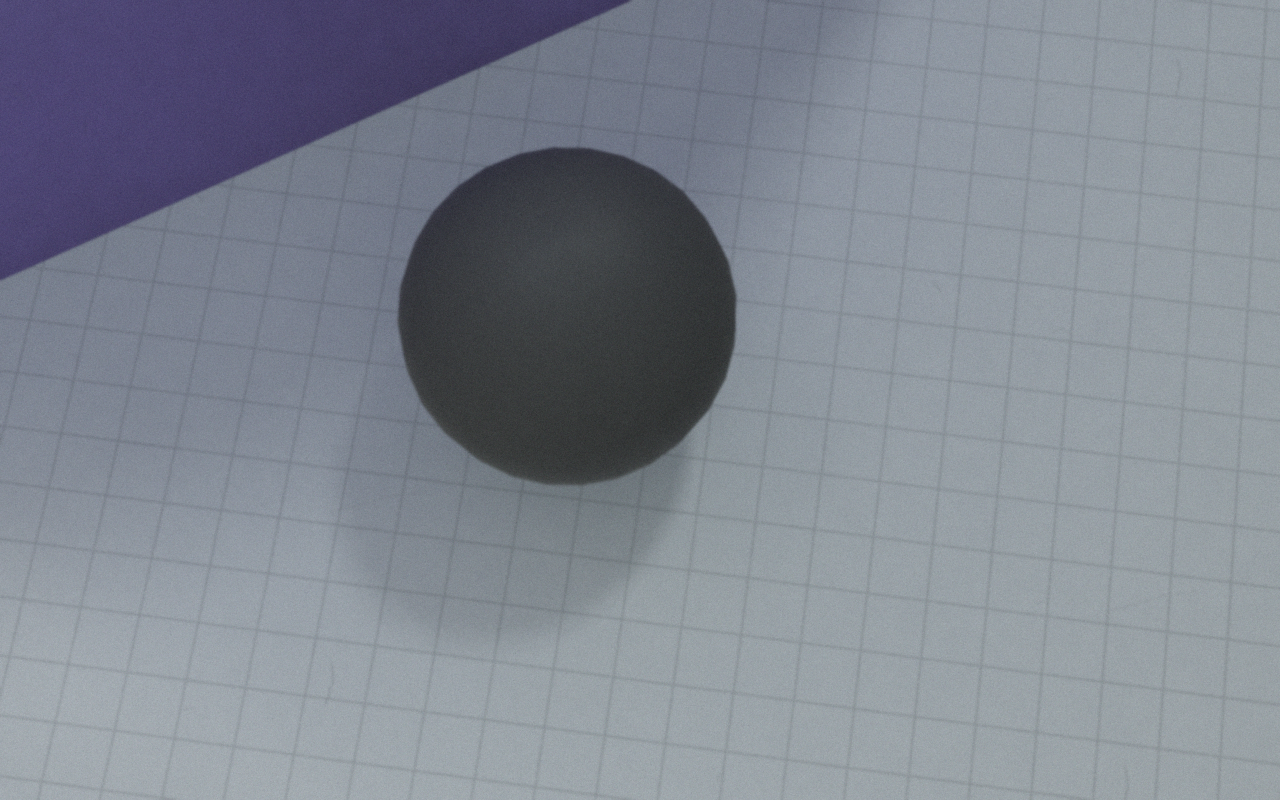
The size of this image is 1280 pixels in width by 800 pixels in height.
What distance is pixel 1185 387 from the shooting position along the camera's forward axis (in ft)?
1.830

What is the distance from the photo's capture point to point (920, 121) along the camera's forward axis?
581 millimetres

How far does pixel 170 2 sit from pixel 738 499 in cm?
15.1

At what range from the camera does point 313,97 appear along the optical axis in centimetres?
56.4

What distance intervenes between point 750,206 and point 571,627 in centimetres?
10.1

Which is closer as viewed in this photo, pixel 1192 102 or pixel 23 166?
pixel 23 166

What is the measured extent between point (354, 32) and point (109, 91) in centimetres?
5.3

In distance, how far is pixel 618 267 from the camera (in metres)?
0.498

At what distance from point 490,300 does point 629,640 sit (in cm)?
8.2

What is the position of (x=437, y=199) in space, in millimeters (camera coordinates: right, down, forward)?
(-43, -43, 576)

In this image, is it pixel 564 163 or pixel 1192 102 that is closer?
pixel 564 163

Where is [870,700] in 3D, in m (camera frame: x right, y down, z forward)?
(0.046, 0.060, 0.534)

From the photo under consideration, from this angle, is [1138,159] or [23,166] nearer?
[23,166]

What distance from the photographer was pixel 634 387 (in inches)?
19.76

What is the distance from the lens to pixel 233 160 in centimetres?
57.2

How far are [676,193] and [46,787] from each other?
0.559ft

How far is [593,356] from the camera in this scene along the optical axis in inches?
19.58

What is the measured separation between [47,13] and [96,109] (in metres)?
0.039

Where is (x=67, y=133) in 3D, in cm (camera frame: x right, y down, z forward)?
(-11.3, -5.3, 53.1)

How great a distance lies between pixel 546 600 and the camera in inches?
21.36

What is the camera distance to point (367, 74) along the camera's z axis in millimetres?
567
